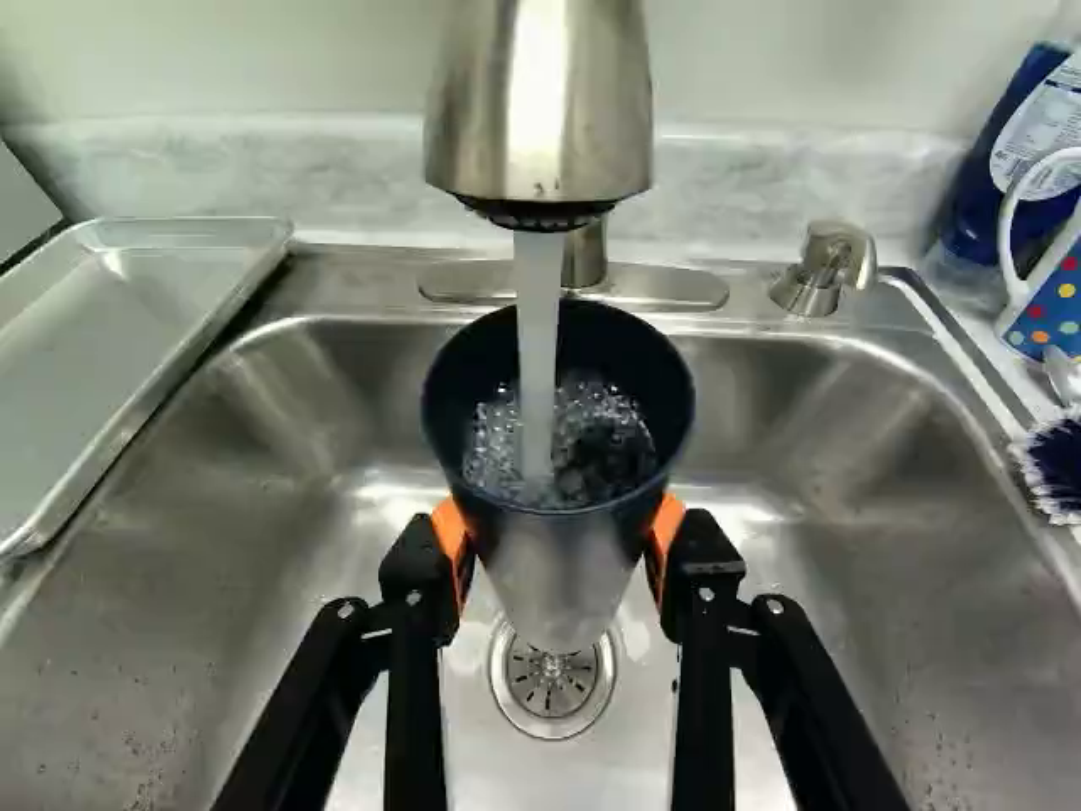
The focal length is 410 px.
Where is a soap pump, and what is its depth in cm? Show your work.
Pixel: (825, 267)
Edges: (803, 315), (856, 227)
Span in the image = √((856 − 803)² + (315 − 227)²) = 103 px
True span ≈ 7.0 cm
Distance from the camera = focal length × true span / span in the image = 410 × 7.0 / 103 = 27.9 cm
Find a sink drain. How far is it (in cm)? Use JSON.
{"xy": [551, 680], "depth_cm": 35.3}
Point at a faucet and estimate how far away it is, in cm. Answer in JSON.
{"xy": [541, 120], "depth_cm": 7.5}
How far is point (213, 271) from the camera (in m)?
0.354
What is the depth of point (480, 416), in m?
0.129
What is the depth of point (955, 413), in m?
0.268
